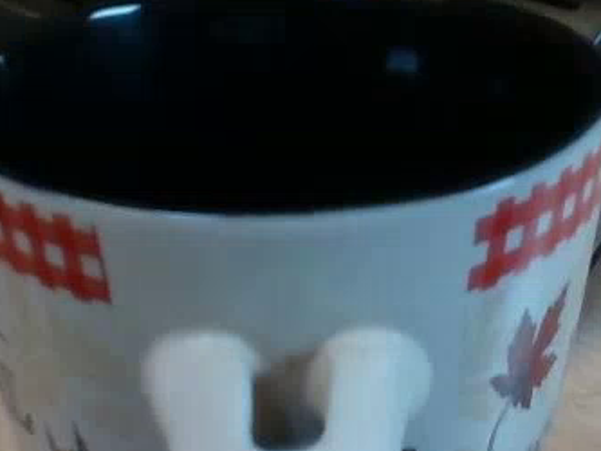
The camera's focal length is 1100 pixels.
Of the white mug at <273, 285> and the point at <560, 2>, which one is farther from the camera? the point at <560, 2>
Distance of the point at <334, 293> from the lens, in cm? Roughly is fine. 11 cm
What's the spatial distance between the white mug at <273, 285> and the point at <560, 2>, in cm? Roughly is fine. 28 cm
